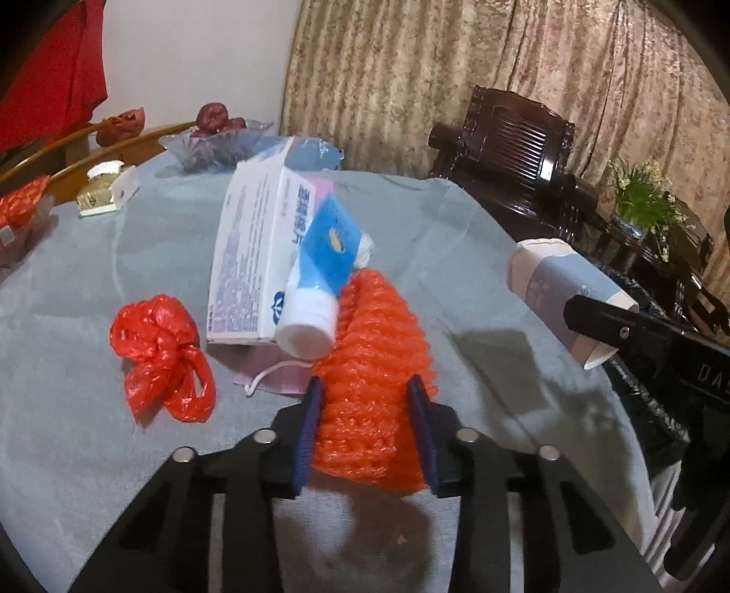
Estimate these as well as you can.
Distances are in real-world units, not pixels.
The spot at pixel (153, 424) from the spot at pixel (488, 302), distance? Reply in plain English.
roughly 28.4 cm
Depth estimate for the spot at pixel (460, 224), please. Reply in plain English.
It's about 34.9 cm away.
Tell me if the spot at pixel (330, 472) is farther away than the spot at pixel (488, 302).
No.
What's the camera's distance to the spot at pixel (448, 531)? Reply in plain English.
Close to 10.3 cm.
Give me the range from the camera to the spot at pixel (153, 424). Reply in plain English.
Roughly 12.1 cm.
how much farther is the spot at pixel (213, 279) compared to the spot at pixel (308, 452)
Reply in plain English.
7.7 cm.
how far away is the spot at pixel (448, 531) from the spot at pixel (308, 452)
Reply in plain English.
Estimated: 9.1 cm.
